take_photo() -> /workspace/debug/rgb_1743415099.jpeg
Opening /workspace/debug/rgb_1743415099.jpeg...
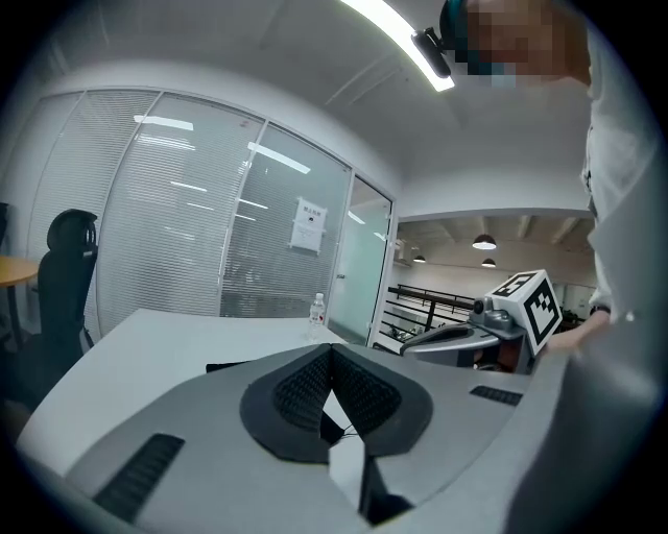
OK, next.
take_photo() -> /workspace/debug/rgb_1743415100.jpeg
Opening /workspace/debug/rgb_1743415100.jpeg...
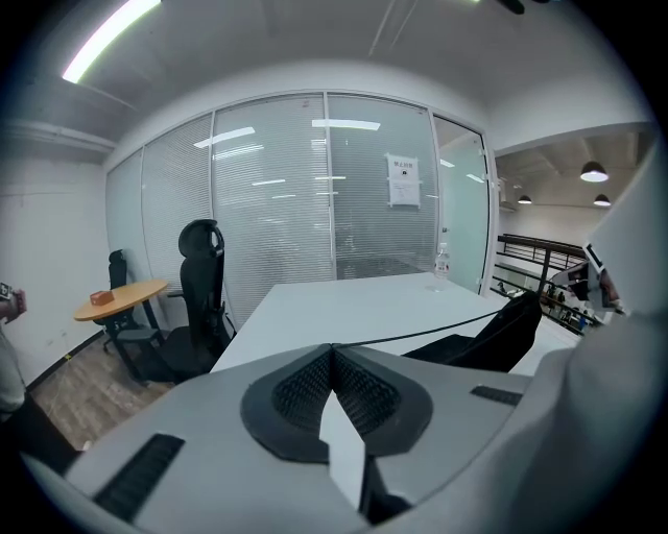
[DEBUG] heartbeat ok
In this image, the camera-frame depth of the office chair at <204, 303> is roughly 0.60 meters.
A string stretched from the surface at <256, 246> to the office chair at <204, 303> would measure 0.78 meters.
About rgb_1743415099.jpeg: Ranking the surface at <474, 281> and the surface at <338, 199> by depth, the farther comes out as the surface at <474, 281>.
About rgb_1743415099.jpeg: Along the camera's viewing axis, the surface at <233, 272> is 1.15 meters out.
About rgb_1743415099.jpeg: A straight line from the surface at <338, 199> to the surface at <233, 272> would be 1.29 meters long.
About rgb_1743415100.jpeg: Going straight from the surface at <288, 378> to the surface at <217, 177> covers 1.68 meters.
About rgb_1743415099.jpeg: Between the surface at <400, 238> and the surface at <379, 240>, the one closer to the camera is the surface at <379, 240>.
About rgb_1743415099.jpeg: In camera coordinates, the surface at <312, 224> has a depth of 1.51 meters.
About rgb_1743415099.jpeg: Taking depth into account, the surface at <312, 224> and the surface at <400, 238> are 3.55 meters apart.
